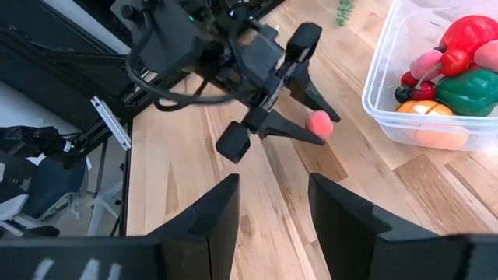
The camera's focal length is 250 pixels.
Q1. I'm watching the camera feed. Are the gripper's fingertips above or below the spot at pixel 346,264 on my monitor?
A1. Above.

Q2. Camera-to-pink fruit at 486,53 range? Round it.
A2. 24 cm.

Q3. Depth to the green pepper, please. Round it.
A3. 25 cm.

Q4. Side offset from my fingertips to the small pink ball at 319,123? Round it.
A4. 6 cm right.

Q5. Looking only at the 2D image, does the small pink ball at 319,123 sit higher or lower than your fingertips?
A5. Higher.

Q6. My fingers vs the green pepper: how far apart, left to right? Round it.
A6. 20 cm right.

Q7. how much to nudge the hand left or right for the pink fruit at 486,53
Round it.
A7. 21 cm right.

